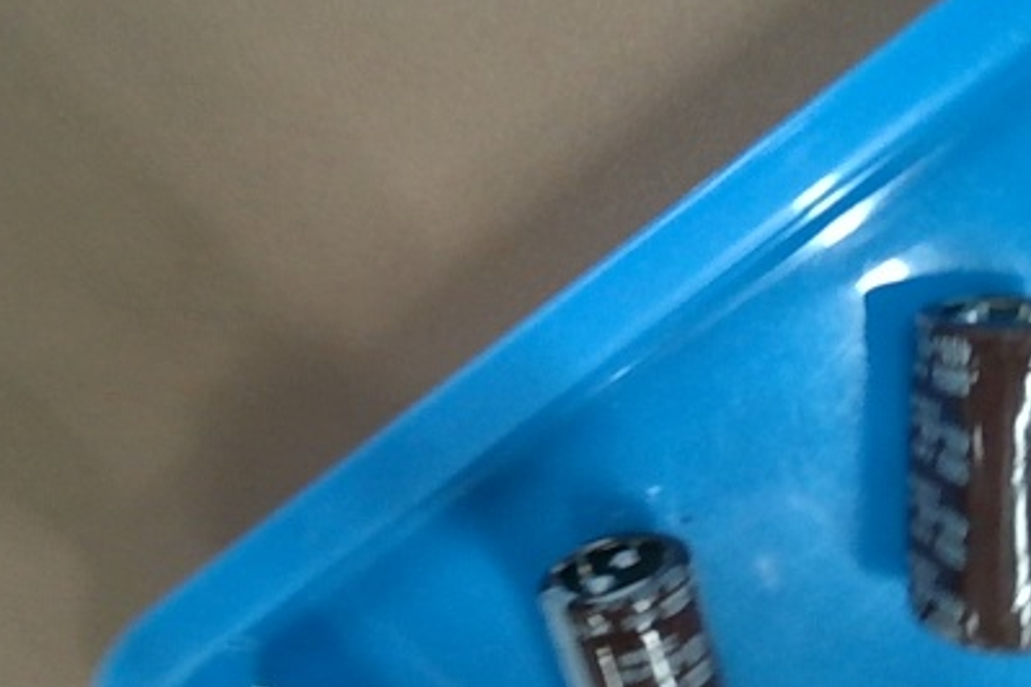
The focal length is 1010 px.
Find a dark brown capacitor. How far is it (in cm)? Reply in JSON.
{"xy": [1006, 362], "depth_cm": 16.7}
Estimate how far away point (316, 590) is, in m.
0.187
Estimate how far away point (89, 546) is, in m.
0.212
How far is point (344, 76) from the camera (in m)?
0.183
